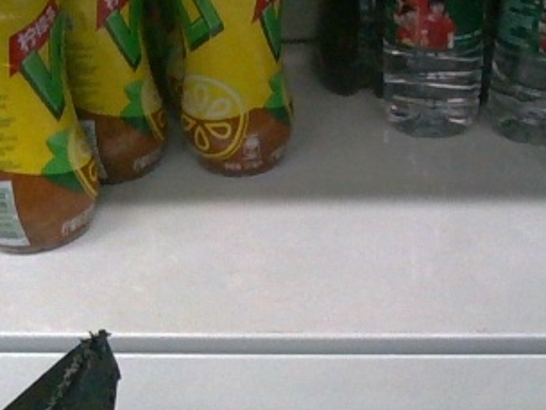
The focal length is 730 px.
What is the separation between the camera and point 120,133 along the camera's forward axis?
41.7 centimetres

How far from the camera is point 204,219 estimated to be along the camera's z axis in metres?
0.40

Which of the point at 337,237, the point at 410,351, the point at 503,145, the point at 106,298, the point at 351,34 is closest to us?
the point at 410,351

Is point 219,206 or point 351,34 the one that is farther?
point 351,34

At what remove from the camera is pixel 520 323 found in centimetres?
31.3

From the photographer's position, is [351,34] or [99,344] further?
[351,34]

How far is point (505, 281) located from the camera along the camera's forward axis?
13.35 inches

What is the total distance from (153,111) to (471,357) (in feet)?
0.76

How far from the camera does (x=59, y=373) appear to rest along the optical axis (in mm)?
91

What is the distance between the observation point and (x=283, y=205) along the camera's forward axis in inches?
16.10

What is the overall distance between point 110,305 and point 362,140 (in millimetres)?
209

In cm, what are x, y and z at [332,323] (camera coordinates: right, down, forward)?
(2.7, 5.3, 32.2)

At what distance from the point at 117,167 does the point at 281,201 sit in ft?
0.32

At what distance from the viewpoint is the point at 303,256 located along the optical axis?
36.6cm

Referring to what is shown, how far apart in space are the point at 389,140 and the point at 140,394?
0.783ft

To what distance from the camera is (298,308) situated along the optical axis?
331 millimetres

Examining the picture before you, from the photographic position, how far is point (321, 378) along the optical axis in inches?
12.23

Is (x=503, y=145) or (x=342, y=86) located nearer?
(x=503, y=145)

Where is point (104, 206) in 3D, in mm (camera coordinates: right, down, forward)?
(-93, 1, 414)

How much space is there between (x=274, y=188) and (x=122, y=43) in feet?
0.38

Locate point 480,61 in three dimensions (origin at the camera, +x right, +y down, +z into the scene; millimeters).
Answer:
(133, -93, 453)

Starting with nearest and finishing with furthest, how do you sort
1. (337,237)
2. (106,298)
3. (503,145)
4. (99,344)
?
1. (99,344)
2. (106,298)
3. (337,237)
4. (503,145)

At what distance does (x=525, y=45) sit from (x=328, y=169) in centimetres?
14.3
